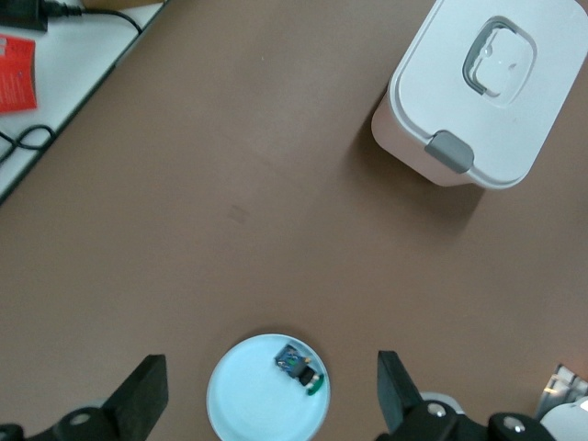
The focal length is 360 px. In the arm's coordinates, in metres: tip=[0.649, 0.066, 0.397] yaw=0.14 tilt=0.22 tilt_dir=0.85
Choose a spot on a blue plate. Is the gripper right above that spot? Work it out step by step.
Blue plate: pixel (247, 405)
Where the gripper would land: (249, 278)
Gap right in the picture ≈ -0.004 m
Gap up in the picture ≈ -0.195 m
Picture right, in the arm's axes = (cos(yaw), sin(yaw)) = (cos(0.14), sin(0.14)) = (0.990, 0.140)
Picture up, in the arm's axes = (-sin(yaw), cos(yaw)) = (-0.140, 0.990)
Move = gap right · picture right + gap up · picture up = -0.004 · (0.990, 0.140) + (-0.195) · (-0.140, 0.990) = (0.023, -0.194) m
Goal = tip + move = (0.649, 0.066) + (0.023, -0.194) = (0.672, -0.128) m
Distance to move = √(0.023² + (-0.194)²) = 0.195 m
Lined up (within 0.02 m)? 0.195 ≥ 0.02, so no
